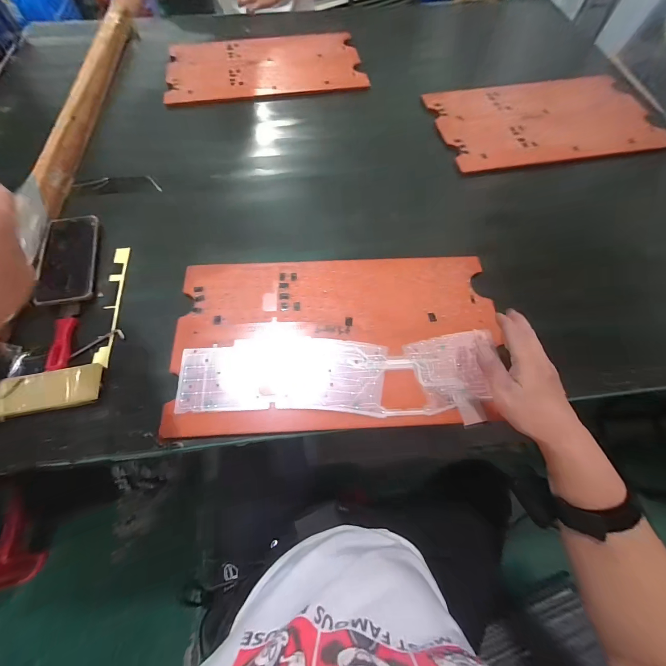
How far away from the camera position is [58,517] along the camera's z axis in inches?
37.09

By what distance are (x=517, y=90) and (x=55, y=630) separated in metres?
1.901

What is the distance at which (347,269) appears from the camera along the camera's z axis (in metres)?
0.486

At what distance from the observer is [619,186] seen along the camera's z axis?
61.6cm

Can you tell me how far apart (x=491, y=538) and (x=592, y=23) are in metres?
2.140

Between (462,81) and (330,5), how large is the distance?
1.075 metres

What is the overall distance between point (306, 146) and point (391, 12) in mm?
1729

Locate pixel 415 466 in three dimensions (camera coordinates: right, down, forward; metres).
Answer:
(0.207, 0.339, 0.784)

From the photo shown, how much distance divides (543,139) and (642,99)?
281 mm

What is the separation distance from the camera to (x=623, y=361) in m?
0.700

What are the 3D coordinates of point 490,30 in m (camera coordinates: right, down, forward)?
(0.924, -1.784, 1.794)

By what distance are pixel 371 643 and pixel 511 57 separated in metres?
2.563

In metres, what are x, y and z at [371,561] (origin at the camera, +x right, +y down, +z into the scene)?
(0.048, 0.291, 0.393)

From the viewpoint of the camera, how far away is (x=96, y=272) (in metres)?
0.473

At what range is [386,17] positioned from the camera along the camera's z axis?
1698 mm

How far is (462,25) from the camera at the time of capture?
76.63 inches

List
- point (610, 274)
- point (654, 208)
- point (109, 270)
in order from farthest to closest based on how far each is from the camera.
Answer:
point (610, 274)
point (654, 208)
point (109, 270)

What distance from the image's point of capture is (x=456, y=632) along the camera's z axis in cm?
33.2

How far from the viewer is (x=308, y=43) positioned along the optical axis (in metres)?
0.762

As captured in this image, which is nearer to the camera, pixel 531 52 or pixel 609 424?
pixel 609 424

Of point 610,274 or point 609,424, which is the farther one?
point 609,424

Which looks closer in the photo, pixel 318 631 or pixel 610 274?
pixel 318 631

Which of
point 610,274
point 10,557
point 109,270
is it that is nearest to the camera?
point 109,270
